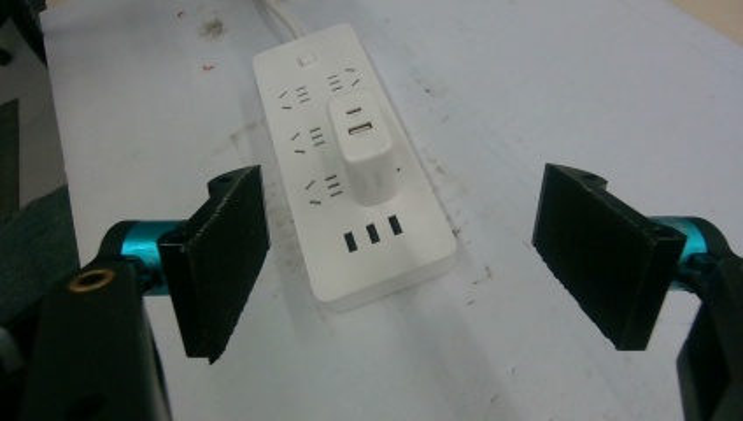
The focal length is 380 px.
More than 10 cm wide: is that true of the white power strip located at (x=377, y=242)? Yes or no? No
